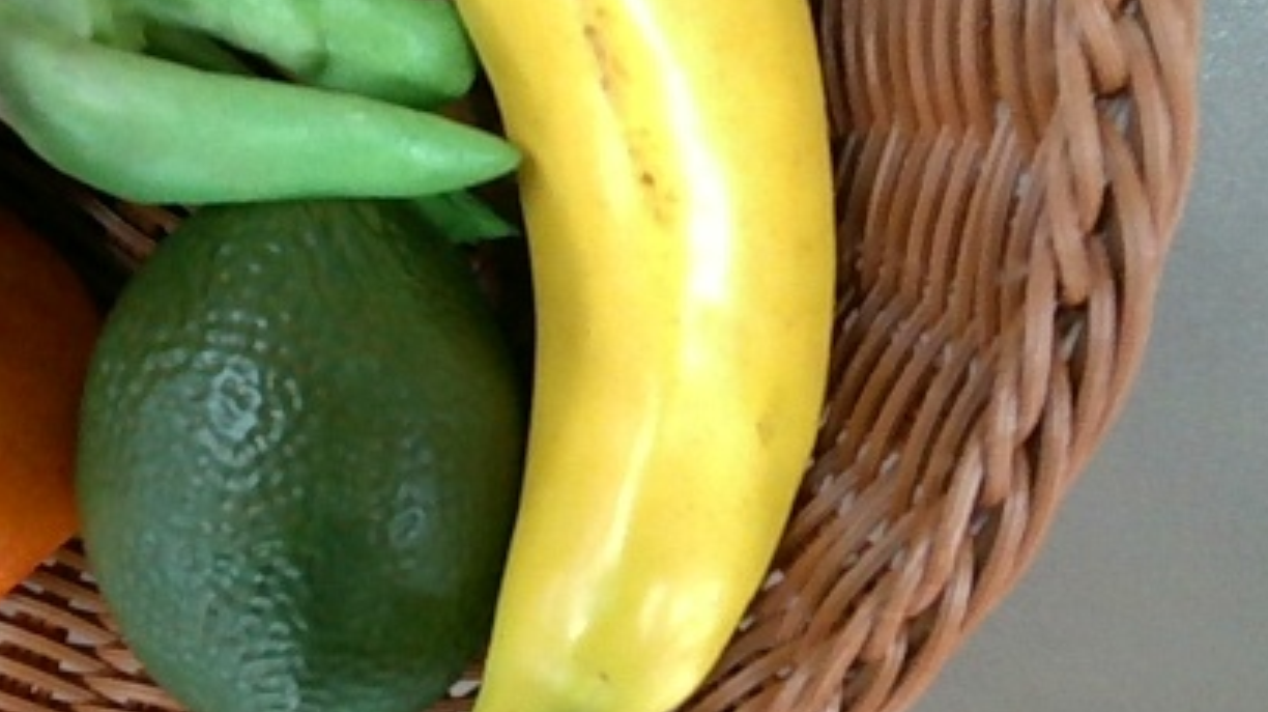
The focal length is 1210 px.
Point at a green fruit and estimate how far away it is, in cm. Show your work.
Position in the image: (299, 464)
Edges: (79, 477), (517, 477)
Size in pixels = 517 − 79 = 438 px
Actual size ≈ 5.7 cm
Depth = focal length × actual size ÷ size in pixels = 1210 × 5.7 ÷ 438 = 15.7 cm
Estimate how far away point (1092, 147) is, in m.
0.125
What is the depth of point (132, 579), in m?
0.156
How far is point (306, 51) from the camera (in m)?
0.151
